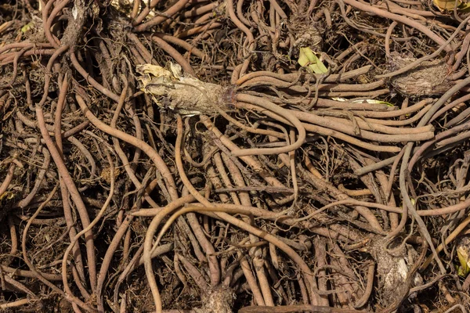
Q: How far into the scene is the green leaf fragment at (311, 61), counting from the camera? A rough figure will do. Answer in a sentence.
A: It's about 14 inches away.
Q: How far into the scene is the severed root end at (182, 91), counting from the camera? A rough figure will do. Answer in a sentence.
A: It's about 14 inches away.
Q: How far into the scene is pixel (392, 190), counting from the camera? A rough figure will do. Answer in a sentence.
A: It's about 14 inches away.
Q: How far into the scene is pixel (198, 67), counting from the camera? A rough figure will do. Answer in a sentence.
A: It's about 15 inches away.
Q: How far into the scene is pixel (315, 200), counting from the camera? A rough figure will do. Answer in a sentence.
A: It's about 14 inches away.
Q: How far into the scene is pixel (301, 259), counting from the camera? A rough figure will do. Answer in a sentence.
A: It's about 14 inches away.
